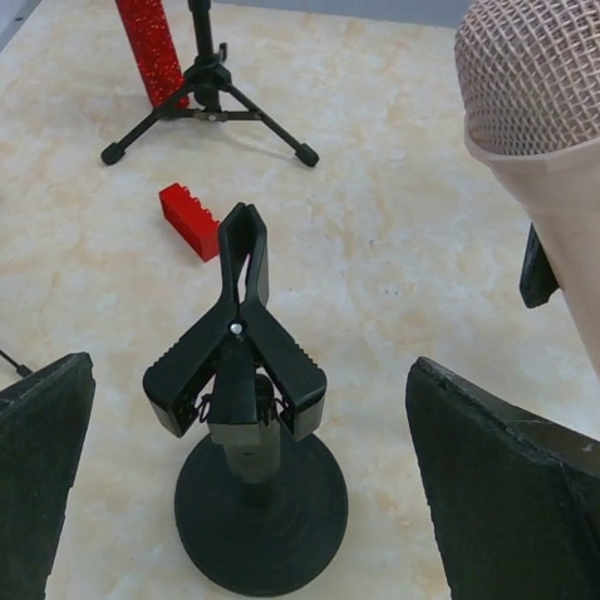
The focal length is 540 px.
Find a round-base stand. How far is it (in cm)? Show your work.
Location: (262, 545)
Endpoints: (175, 521), (348, 507)
Size in the image = √((348 - 175)² + (521 - 507)²) = 174 px
Real size ≈ 10.8 cm
Depth = focal length × real size / size in the image = 540 × 10.8 / 174 = 33.5 cm
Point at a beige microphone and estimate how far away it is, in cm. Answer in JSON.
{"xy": [576, 68], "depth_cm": 11.4}
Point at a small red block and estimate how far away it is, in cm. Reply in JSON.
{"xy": [188, 216], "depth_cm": 43.8}
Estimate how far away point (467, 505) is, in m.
0.107
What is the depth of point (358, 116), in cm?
53.2
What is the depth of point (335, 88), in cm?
55.5
